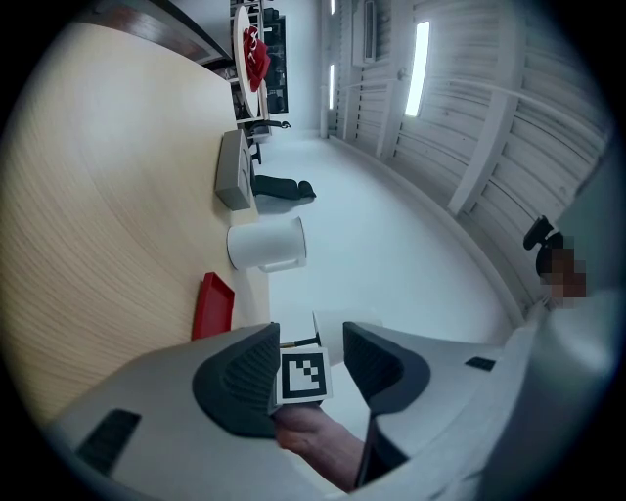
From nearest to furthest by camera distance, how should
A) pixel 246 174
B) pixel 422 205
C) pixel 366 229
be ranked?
pixel 246 174 → pixel 366 229 → pixel 422 205

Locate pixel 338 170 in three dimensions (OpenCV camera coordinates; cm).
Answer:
(49.6, -131.4, 231.5)

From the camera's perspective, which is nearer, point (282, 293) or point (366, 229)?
point (282, 293)

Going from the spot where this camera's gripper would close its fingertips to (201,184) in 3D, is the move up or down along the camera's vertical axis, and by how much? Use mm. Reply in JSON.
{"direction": "up", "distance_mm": 196}

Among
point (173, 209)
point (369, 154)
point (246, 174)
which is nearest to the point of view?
point (173, 209)

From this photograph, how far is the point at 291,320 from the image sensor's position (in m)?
0.819

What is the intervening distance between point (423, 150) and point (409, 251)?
1955mm

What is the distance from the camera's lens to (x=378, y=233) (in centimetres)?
130.3

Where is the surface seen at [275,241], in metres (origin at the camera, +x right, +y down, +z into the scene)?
(-0.103, -0.021, 0.437)

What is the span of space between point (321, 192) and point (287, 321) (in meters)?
1.536

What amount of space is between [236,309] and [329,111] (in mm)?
5997

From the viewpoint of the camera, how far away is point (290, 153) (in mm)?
3129

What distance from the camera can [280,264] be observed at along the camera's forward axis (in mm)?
500

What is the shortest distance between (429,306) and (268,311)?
1.070 m

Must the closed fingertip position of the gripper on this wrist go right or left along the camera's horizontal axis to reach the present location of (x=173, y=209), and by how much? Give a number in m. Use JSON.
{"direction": "left", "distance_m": 0.223}

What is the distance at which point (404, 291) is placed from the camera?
0.921 metres

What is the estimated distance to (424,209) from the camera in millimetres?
1583

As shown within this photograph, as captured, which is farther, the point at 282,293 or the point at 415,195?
the point at 415,195

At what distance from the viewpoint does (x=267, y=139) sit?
13.987ft

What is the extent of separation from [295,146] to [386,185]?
2.953 m

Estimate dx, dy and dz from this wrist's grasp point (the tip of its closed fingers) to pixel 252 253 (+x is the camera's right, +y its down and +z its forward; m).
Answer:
(-0.177, -0.036, 0.314)

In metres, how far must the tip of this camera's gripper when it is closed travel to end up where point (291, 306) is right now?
0.833

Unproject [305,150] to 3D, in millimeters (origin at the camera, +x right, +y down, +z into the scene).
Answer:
(-99, -2448, 3298)

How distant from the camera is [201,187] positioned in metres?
0.274

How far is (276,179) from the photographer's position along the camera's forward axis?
1668mm

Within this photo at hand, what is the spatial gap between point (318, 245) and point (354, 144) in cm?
359.0
